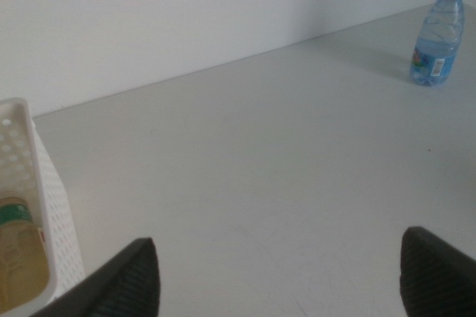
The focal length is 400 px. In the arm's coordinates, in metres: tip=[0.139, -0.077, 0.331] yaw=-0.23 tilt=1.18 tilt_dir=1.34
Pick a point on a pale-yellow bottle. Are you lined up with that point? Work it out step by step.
Pale-yellow bottle: at (15, 251)
Going straight down, the gripper lands: below the image
Error right in the image: about -0.253 m
Error up in the image: about 0.153 m
Image right, in the arm's axes = (cos(yaw), sin(yaw)) = (cos(-0.23), sin(-0.23)) = (0.974, -0.228)
Image up, in the arm's axes = (-sin(yaw), cos(yaw)) = (0.228, 0.974)
Move = error right * image right + error up * image up = -0.253 * (0.974, -0.228) + 0.153 * (0.228, 0.974) = (-0.212, 0.207) m
Target = tip + move = (0.139, -0.077) + (-0.212, 0.207) = (-0.073, 0.130) m
Length of the move = sqrt((-0.212)^2 + 0.207^2) = 0.296 m
Lined up (within 0.02 m)? 0.296 >= 0.02, so no
